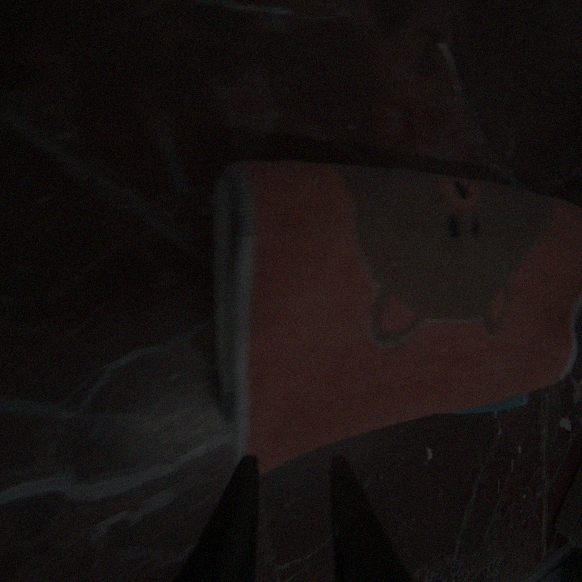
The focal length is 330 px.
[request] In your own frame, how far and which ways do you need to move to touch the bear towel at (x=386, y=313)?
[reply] right 2 inches; up 0 inches; forward 3 inches
